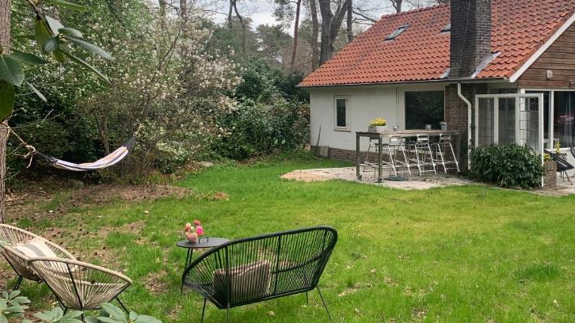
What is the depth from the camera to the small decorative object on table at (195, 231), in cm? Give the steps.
Edge pixels: (194, 220), (194, 243)
Physical span across the view: about 23.8 cm
Span in the image = 243 - 220 = 23 px
Focal length: about 520 px
Distance = focal length * physical span / span in the image = 520 * 23.8 / 23 = 538.1 cm
